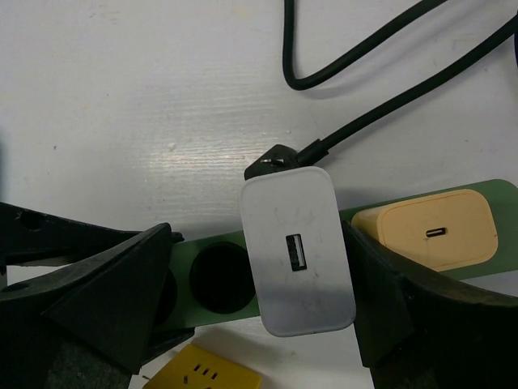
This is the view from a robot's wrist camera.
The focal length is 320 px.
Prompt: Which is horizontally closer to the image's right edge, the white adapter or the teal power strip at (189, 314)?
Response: The white adapter

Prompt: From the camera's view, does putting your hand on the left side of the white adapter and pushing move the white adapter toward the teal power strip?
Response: No

